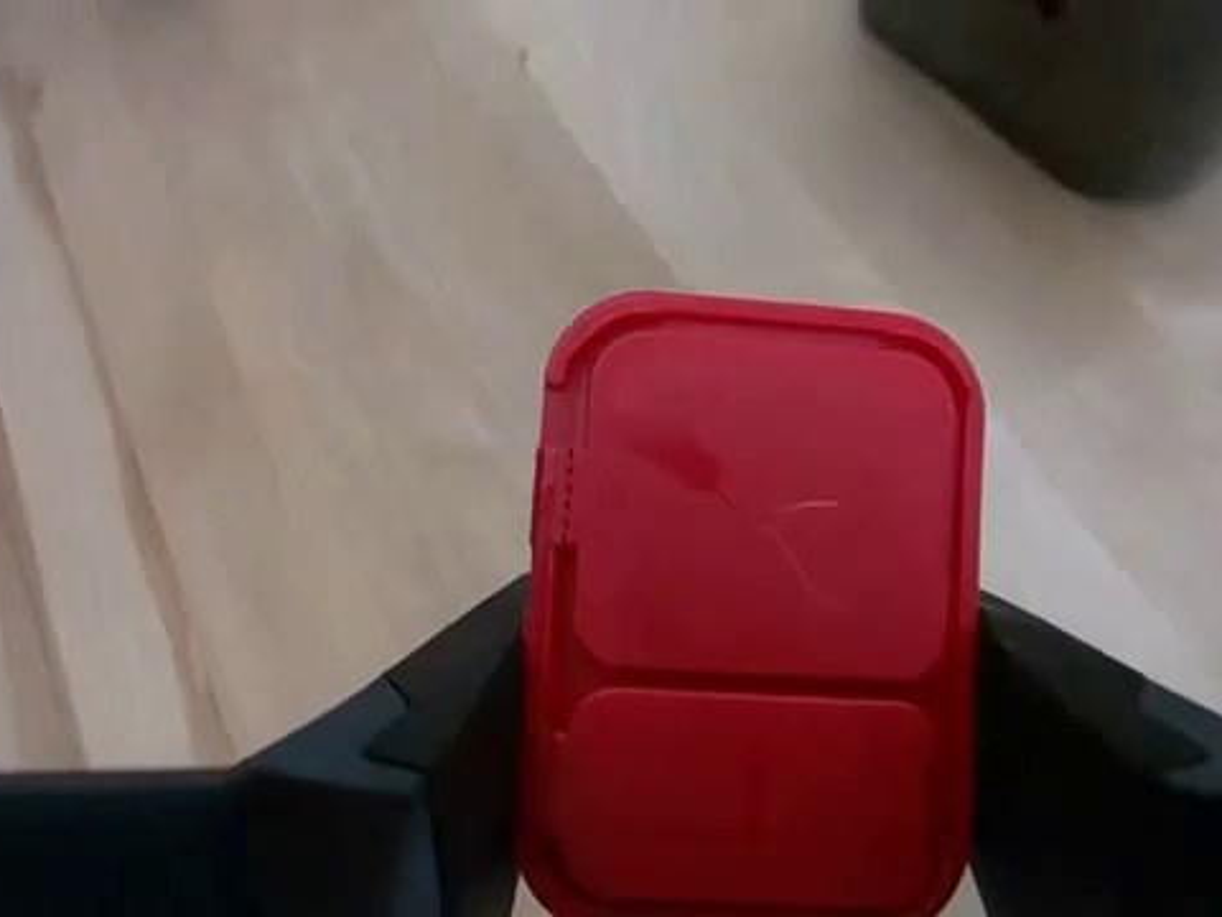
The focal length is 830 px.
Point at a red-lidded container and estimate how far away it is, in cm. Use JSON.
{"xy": [752, 622], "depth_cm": 8.2}
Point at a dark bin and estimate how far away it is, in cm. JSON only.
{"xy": [1116, 85], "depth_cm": 18.3}
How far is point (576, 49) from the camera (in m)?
0.288
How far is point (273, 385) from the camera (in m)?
0.278
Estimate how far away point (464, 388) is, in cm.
25.8
